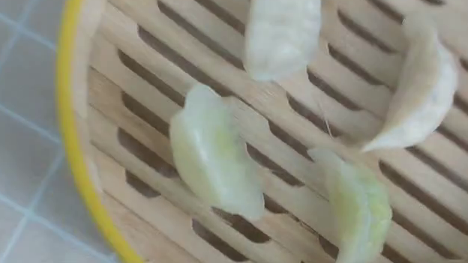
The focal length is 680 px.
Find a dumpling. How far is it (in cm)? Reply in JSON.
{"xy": [421, 102], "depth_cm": 27.4}
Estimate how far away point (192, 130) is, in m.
0.276
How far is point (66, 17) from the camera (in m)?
0.276
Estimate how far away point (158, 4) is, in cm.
30.0
